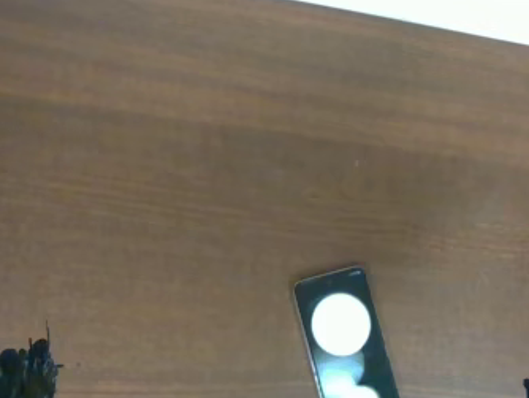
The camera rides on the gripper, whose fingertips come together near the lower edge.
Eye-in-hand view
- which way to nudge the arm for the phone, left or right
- With the gripper as reference, the phone sits to the right.
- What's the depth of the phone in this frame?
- The distance from the camera to the phone is 18.5 inches.
